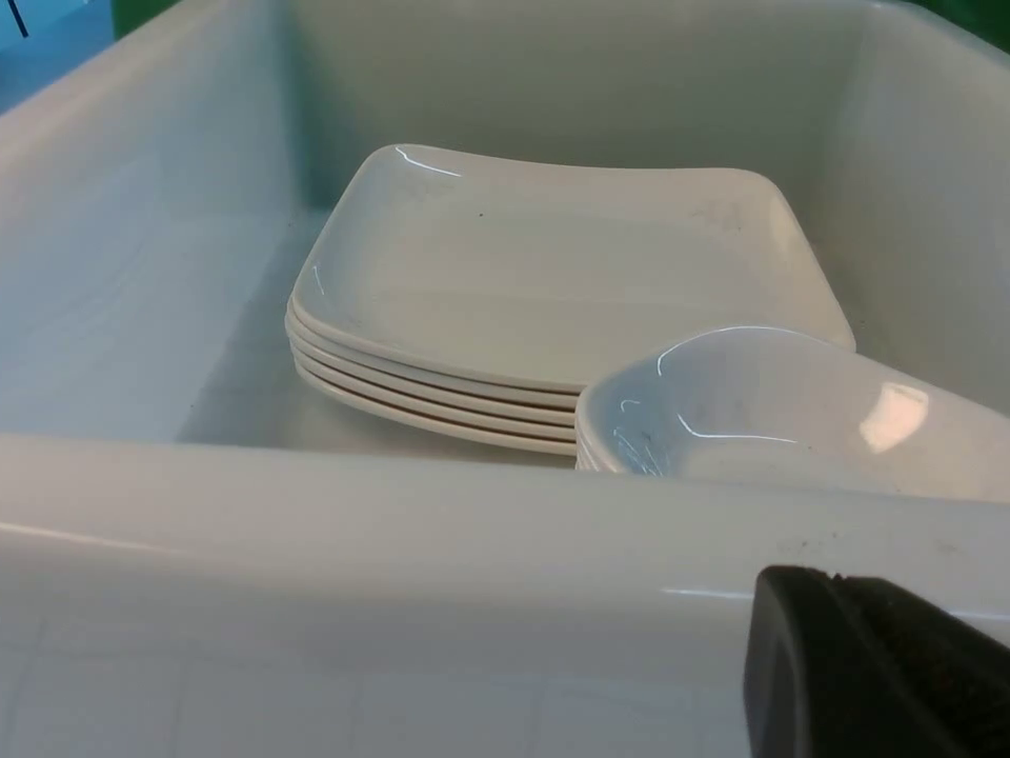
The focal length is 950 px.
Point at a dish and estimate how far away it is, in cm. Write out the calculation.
Pixel: (503, 272)
Edge pixels: (310, 255), (832, 294)
Apparent span = sqrt((832 - 310)^2 + (294 - 255)^2) = 523 px
True span ≈ 23.8 cm
Distance = focal length * true span / apparent span = 950 * 23.8 / 523 = 43.2 cm
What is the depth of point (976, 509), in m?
0.142
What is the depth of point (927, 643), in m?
0.096
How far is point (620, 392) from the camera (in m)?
0.303
